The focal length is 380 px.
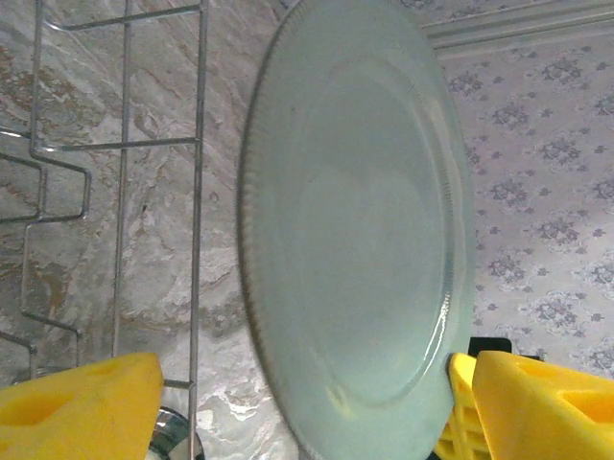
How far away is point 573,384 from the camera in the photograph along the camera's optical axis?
7.1cm

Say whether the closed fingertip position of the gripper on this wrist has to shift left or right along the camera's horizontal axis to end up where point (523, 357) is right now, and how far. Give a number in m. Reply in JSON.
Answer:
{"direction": "right", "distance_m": 0.046}

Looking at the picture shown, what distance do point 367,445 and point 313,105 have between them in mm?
134

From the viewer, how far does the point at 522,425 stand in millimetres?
72

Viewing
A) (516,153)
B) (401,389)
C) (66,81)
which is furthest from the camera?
(516,153)

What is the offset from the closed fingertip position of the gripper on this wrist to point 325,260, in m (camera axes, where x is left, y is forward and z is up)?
(-0.004, 0.058, 0.023)

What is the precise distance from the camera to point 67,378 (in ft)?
0.25

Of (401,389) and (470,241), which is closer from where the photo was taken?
(401,389)

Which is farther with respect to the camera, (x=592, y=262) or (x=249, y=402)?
(x=592, y=262)

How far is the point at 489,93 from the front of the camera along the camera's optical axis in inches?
22.73

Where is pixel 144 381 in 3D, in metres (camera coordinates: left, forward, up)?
(0.038, 0.085, -0.035)

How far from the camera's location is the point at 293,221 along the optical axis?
5.13 inches

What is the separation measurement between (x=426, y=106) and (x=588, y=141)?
443mm

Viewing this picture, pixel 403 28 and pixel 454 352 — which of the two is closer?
pixel 403 28

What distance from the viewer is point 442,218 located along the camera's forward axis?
0.24 m

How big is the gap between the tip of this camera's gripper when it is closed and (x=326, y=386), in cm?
5.1

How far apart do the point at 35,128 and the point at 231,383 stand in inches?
12.74

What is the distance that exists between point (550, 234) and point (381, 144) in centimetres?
47.1

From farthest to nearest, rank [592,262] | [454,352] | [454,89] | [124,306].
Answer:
1. [454,89]
2. [592,262]
3. [124,306]
4. [454,352]

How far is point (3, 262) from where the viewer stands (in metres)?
0.23

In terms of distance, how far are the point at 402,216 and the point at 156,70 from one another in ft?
0.85

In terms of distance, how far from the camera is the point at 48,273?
0.25m

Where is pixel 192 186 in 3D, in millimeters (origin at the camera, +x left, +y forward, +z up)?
(117, 370, 44)

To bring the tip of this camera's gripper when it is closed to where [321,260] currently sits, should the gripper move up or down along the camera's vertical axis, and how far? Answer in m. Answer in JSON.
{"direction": "up", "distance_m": 0.023}

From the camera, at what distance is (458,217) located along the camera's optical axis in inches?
10.00

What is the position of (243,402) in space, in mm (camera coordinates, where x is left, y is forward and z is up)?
(83, 456, -209)

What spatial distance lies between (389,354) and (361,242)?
59mm
